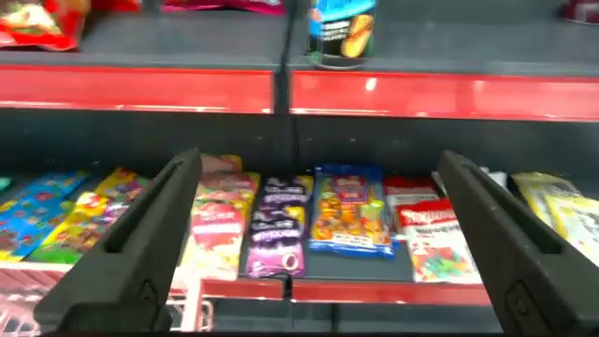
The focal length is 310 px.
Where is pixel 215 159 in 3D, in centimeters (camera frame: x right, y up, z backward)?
(-20.6, 3.8, -74.7)

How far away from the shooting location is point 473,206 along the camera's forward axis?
0.103 metres

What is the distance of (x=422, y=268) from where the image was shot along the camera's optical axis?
576 mm

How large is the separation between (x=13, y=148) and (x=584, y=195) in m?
1.382

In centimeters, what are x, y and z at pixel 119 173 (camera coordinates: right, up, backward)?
(-44.9, 0.4, -75.4)

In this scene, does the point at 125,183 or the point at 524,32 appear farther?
the point at 125,183

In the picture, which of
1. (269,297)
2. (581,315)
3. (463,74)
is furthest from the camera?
(269,297)

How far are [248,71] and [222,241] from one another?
0.403m

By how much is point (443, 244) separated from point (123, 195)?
27.76 inches

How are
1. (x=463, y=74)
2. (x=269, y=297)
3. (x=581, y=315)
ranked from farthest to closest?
(x=269, y=297) → (x=463, y=74) → (x=581, y=315)

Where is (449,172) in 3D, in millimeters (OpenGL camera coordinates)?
(59, 1, -119)

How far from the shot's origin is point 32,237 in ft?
2.156

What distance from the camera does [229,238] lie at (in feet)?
1.968

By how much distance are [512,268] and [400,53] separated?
0.261 m

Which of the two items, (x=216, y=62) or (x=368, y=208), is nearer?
(x=216, y=62)

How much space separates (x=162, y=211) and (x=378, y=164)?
2.309ft

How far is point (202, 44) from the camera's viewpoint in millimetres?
320

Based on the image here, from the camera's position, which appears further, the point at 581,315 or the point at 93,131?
the point at 93,131

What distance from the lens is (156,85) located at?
28.7 cm

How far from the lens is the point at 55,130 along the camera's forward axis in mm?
699

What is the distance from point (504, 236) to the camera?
87 mm

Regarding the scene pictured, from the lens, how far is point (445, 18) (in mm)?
390

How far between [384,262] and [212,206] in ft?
1.192
